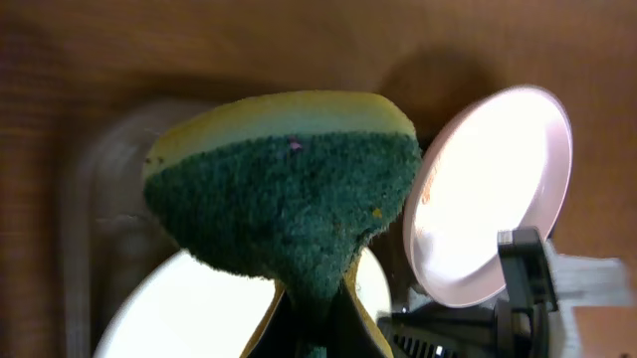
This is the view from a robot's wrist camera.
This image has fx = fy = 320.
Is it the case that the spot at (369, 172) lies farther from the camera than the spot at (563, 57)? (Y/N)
N
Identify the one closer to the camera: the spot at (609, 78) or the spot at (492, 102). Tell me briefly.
Looks like the spot at (492, 102).
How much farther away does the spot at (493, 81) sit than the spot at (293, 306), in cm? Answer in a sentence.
I'd say 21 cm.
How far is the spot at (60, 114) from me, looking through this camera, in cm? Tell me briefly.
16 cm or so.
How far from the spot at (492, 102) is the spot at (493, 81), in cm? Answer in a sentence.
It's about 7 cm.
